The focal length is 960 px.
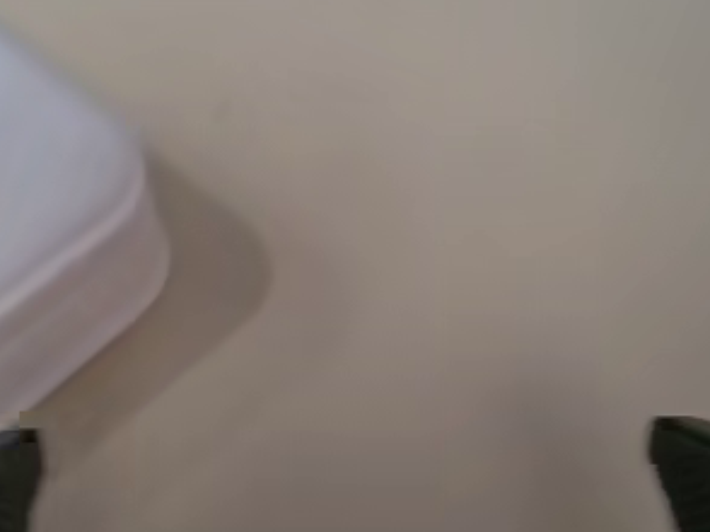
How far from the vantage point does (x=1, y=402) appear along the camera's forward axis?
0.130m

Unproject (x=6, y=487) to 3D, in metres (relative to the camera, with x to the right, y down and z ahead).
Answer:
(-0.033, 0.021, 0.087)

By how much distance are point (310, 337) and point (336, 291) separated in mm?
10

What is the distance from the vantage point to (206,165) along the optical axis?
0.173m

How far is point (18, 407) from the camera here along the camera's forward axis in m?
0.133

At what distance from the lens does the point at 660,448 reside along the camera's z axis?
104mm

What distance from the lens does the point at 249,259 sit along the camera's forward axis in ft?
0.530

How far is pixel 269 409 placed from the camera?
143mm

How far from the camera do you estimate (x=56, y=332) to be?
133mm

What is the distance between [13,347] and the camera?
12.7cm

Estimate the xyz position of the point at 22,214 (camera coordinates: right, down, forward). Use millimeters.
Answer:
(-45, -7, 127)

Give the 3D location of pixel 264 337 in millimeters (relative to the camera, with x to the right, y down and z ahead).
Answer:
(-15, 11, 152)

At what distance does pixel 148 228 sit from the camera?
0.462 feet
